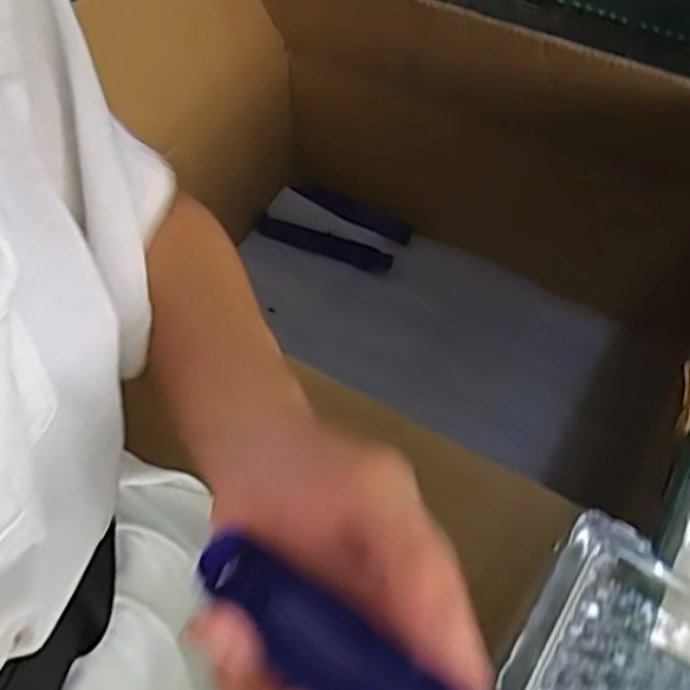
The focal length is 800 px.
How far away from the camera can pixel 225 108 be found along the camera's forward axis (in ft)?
2.942

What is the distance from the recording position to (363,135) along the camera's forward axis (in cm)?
92.7

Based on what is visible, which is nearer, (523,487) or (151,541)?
(151,541)

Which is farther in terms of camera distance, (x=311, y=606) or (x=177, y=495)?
(x=177, y=495)

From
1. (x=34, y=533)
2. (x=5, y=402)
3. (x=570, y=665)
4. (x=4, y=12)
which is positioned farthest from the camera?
(x=570, y=665)

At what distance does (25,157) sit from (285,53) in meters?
0.624

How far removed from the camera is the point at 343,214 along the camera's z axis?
97.7 centimetres

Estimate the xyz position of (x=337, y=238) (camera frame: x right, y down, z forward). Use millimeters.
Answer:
(-9, -132, 973)

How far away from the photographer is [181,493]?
1.620 ft

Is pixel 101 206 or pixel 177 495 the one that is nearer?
pixel 101 206

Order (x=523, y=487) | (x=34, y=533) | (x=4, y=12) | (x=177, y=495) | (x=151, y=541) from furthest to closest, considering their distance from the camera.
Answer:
1. (x=523, y=487)
2. (x=177, y=495)
3. (x=151, y=541)
4. (x=34, y=533)
5. (x=4, y=12)

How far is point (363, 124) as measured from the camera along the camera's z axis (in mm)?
915

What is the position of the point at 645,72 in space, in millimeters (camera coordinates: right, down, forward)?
(232, -210, 596)

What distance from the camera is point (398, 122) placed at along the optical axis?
88.4cm

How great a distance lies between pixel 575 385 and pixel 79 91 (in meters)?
0.661

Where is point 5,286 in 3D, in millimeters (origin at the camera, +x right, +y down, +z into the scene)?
(-119, -21, 281)

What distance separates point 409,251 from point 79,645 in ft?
2.207

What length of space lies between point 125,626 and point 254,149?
680mm

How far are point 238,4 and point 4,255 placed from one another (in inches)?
23.56

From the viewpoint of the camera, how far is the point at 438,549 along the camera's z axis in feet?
0.867

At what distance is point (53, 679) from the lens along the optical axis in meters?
0.344

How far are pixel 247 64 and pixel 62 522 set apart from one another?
0.642 m

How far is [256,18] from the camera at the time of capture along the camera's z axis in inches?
31.42
